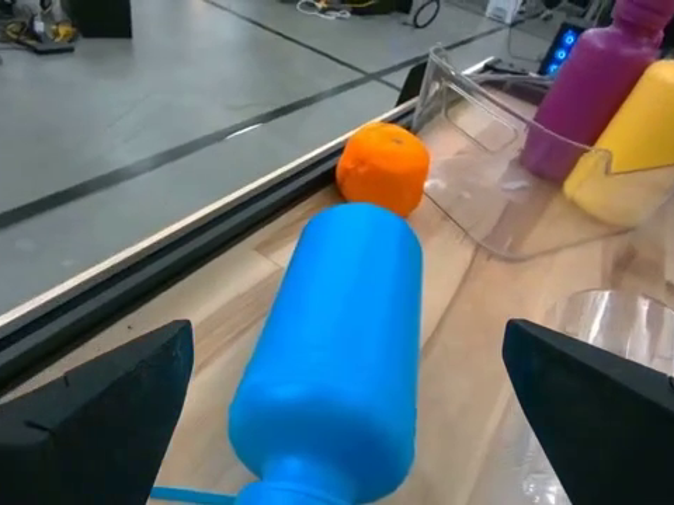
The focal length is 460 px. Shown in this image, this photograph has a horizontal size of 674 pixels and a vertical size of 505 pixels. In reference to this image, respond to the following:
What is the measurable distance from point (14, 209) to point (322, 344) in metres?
1.578

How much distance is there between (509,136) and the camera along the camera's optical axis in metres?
0.346

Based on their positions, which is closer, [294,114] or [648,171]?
[648,171]

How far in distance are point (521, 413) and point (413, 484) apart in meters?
0.085

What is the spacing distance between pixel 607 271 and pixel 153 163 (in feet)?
5.398

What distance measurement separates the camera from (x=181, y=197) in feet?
5.259

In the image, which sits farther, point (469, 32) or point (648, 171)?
point (469, 32)

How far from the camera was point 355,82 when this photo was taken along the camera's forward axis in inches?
107.87

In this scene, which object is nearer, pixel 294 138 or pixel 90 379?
pixel 90 379

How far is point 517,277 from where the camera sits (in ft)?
1.170

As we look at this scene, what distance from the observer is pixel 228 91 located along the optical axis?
2289 mm

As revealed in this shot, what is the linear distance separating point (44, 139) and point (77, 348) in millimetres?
1829

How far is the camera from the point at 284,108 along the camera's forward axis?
228.1cm

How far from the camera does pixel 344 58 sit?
288.8cm

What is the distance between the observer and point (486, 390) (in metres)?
0.262

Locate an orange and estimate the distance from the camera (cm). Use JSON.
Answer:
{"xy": [382, 160], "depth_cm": 33.8}

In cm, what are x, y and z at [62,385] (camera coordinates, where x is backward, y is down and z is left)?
(-6.9, 2.1, 4.3)

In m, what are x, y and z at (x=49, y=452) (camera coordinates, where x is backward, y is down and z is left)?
(-0.054, 0.025, 0.036)
